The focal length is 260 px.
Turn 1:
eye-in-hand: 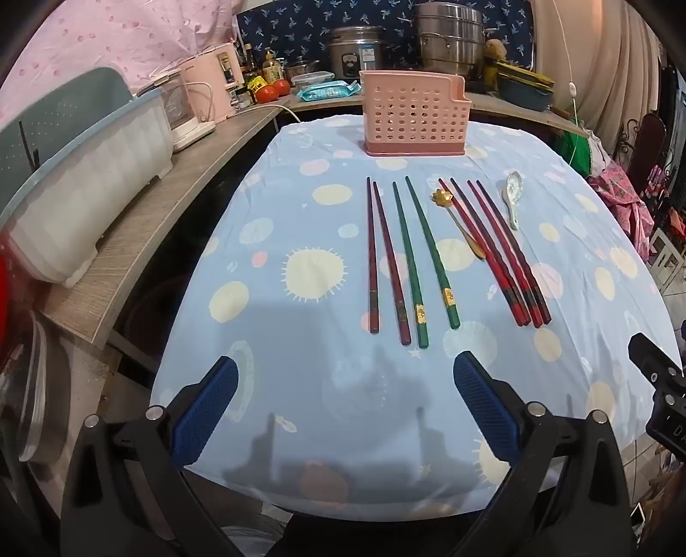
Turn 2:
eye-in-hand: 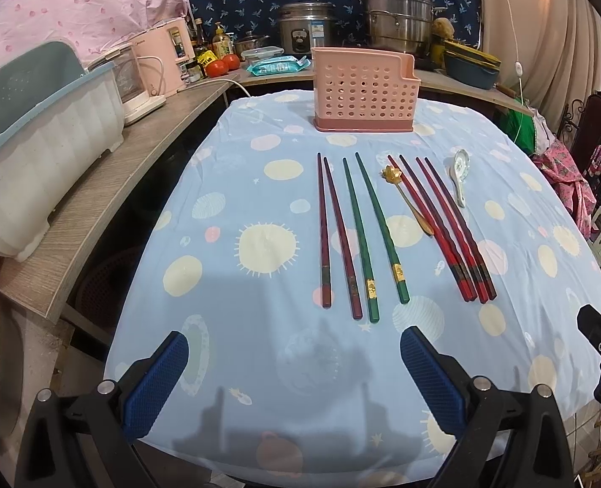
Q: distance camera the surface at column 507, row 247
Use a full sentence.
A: From the viewpoint of this photo, the surface at column 507, row 247 is 24.2 cm away.
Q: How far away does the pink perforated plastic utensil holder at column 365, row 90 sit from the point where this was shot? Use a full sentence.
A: The distance between the lens and the pink perforated plastic utensil holder at column 365, row 90 is 36.5 cm.
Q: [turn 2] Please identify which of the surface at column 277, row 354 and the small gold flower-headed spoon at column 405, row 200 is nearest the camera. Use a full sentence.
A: Comparing the surface at column 277, row 354 and the small gold flower-headed spoon at column 405, row 200, the smaller distance from the camera belongs to the surface at column 277, row 354.
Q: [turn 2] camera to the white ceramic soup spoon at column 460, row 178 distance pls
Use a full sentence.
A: The white ceramic soup spoon at column 460, row 178 lies at roughly 32.5 cm from the camera.
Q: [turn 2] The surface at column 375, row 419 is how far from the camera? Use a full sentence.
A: The range from the camera to the surface at column 375, row 419 is 15.5 cm.
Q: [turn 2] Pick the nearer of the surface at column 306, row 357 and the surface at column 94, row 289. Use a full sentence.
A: Between the surface at column 306, row 357 and the surface at column 94, row 289, the one that comes first in depth is the surface at column 306, row 357.
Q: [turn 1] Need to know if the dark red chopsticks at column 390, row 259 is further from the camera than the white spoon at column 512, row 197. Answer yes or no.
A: no
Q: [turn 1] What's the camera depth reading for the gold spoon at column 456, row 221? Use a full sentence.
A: In camera coordinates, the gold spoon at column 456, row 221 has a depth of 29.4 cm.
